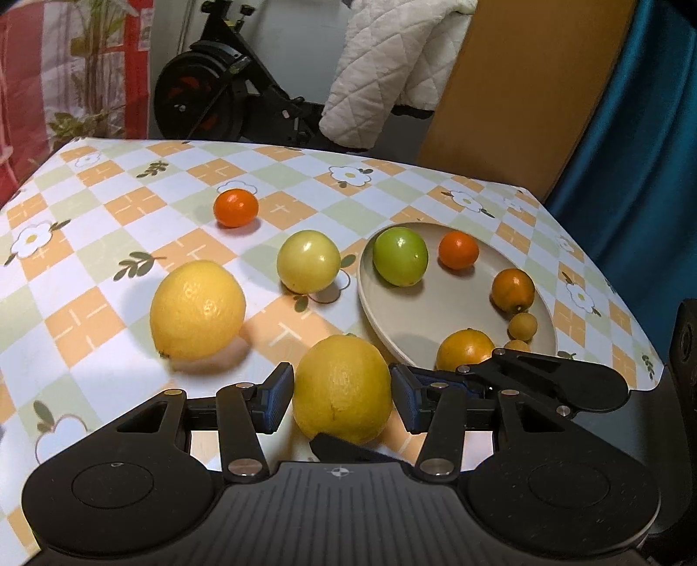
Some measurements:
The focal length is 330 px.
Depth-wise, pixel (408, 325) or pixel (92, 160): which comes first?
pixel (408, 325)
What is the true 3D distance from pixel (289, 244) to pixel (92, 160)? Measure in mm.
343
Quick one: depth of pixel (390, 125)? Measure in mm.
1076
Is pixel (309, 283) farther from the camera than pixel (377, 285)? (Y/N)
N.
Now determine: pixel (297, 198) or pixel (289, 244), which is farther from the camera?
pixel (297, 198)
